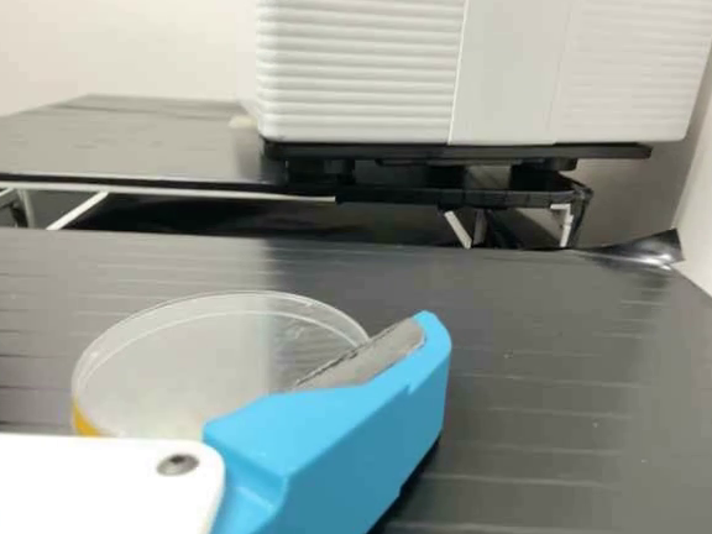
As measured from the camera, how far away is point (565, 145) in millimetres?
382

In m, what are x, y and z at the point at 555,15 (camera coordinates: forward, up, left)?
(0.335, 0.150, -0.119)

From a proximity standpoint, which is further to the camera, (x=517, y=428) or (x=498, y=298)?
(x=498, y=298)

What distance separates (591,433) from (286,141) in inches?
10.12

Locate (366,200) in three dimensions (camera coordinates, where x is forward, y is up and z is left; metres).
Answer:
(0.441, 0.052, -0.008)

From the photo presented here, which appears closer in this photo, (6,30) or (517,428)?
(517,428)

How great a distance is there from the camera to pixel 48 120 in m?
0.63

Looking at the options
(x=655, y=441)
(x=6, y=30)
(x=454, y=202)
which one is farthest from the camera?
(x=6, y=30)

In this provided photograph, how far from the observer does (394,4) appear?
328 mm

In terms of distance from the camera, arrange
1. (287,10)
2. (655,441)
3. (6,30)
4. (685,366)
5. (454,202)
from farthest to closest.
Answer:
(6,30) → (454,202) → (287,10) → (685,366) → (655,441)

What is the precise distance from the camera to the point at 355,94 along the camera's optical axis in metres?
0.35

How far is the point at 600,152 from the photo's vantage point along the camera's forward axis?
0.39 m

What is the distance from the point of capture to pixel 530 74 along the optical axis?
0.35 metres

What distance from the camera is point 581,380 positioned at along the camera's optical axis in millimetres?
197

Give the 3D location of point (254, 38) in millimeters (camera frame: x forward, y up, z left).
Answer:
(340, 138, 62)

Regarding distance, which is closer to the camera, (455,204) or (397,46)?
(397,46)

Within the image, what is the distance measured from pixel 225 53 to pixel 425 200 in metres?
0.73

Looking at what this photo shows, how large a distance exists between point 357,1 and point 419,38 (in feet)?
0.14

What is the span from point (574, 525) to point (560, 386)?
0.197 feet

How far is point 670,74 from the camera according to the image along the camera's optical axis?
0.35 meters

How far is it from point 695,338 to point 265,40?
272mm

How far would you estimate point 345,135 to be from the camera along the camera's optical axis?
1.182ft

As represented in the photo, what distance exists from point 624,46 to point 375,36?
0.505ft
